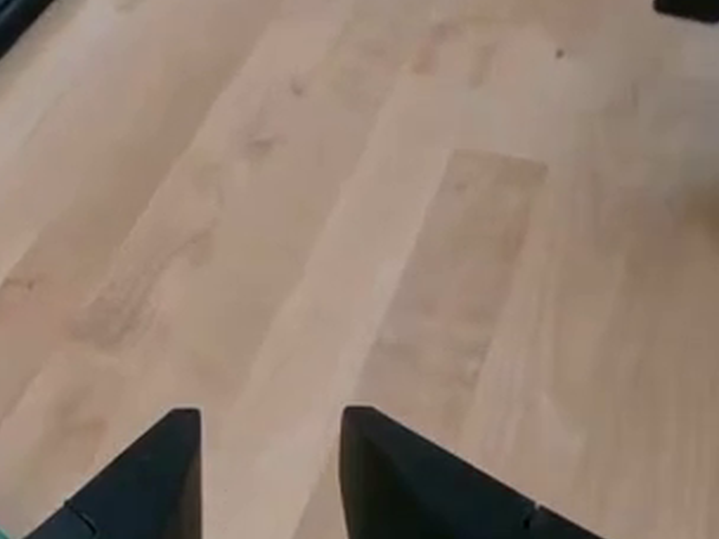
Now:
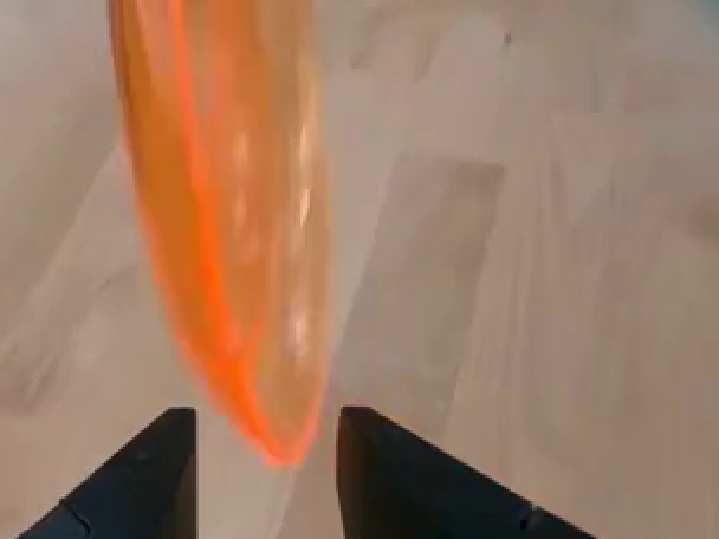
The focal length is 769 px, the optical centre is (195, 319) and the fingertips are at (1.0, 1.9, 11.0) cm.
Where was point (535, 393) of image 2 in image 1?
[557, 365]
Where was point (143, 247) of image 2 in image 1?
[219, 213]
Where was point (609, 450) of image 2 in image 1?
[619, 418]
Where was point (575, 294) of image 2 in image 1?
[601, 281]
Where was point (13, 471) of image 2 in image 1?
[100, 394]
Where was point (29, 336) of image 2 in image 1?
[118, 282]
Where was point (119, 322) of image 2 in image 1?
[196, 275]
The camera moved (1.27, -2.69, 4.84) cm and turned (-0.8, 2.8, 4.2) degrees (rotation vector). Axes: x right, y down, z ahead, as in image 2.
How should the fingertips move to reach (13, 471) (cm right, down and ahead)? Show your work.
Same point in image 1: (100, 394)
Lens distortion: small
With the camera's turn undone = (100, 394) rotated by (0.8, -2.8, -4.2) degrees = (67, 392)
Shift in y = 392 - 471 = -79 px
Pixels from centre = 392 - 319 = 73 px
Depth = (focal length * move down - pixels from centre * move ahead) / shift = (769 * (-2.69) - 73 * 4.84) / (-79) = (-2068.61 - 353.32) / (-79) = -2421.93 / (-79) = 30.7 cm
Right of the camera = (x - centre x) * depth / focal length = (13 - 195) * 30.7 / 769 = -7.3 cm
Down from the camera = (y - centre y) * depth / focal length = (471 - 319) * 30.7 / 769 = 6.1 cm
Offset = (right, down, depth) - fingertips = (-7.3, 6.1, 30.7) - (1.0, 1.9, 11.0) = (-8.3, 4.2, 19.7) cm
Between the fingers? no
